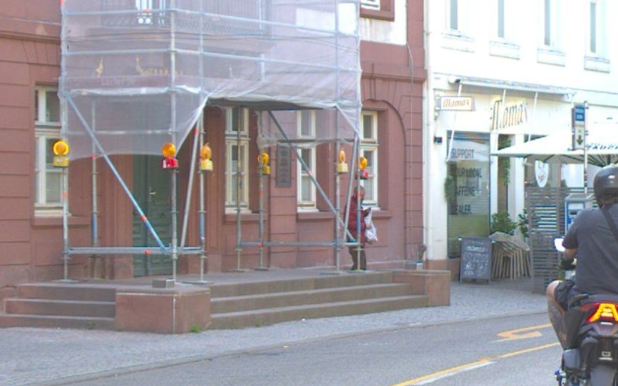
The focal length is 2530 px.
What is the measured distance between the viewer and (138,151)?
1335 inches

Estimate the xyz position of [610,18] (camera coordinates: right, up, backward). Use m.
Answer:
(6.26, 3.59, -52.30)

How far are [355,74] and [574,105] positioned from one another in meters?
15.0

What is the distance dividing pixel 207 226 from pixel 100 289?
4.55 m

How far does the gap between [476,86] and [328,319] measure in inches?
507

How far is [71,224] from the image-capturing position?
3257cm

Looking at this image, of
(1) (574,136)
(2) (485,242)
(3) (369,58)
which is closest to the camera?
(3) (369,58)

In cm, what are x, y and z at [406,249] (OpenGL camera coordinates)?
(164, -95, -4274)

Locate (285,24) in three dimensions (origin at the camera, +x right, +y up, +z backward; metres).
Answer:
(-0.31, 2.25, -34.00)

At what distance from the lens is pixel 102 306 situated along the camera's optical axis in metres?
31.2

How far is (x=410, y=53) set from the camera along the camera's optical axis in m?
42.9

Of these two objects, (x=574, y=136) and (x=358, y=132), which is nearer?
(x=358, y=132)

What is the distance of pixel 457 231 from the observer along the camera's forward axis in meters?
44.7

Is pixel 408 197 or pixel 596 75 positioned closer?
pixel 408 197

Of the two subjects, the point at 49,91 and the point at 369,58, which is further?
the point at 369,58

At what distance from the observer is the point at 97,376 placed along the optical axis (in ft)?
77.5

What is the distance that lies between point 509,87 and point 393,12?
462cm

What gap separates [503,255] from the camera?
148 feet

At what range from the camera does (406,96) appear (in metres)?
42.5

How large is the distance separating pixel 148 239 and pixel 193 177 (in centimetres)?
206

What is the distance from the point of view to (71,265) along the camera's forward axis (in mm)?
32589

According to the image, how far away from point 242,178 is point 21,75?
5.93 meters

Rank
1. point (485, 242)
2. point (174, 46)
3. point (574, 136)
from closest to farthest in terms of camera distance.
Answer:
point (174, 46)
point (485, 242)
point (574, 136)
